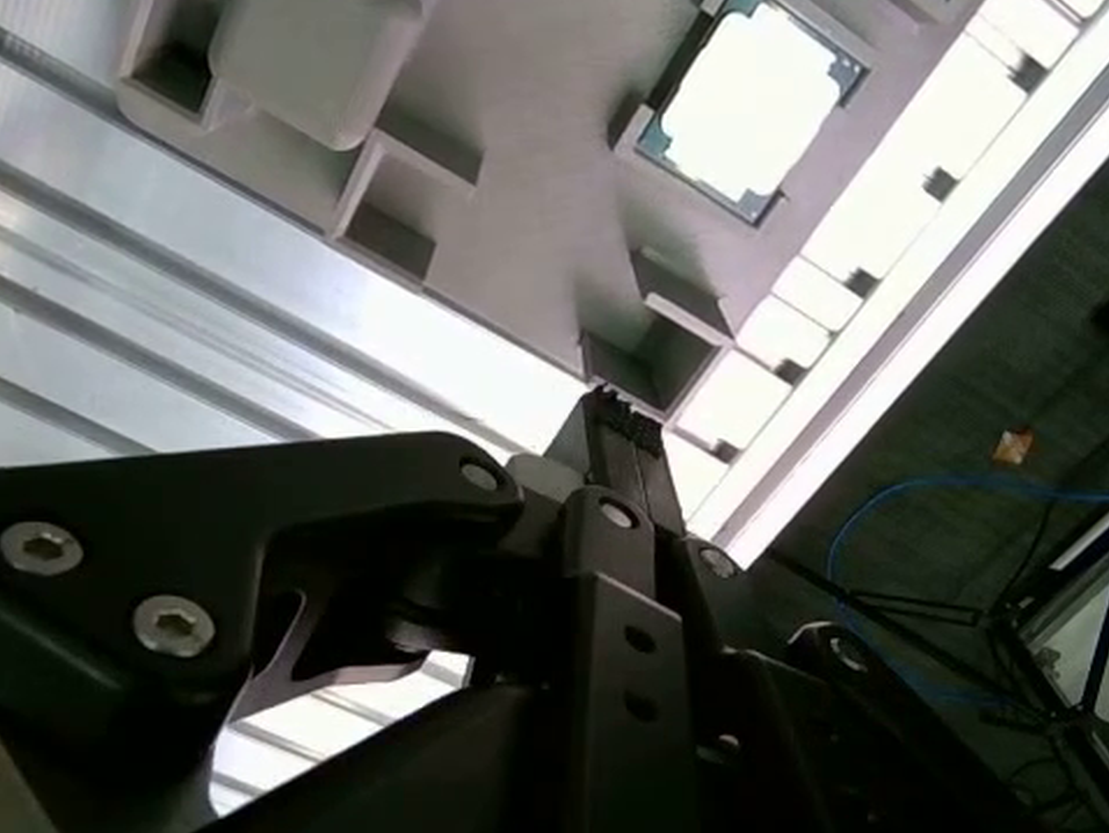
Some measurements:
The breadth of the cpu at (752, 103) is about 44 mm.
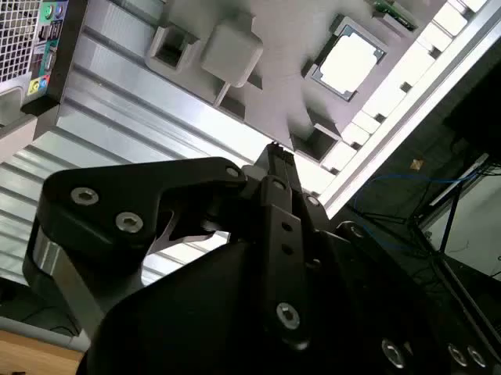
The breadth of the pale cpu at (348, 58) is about 43 mm.
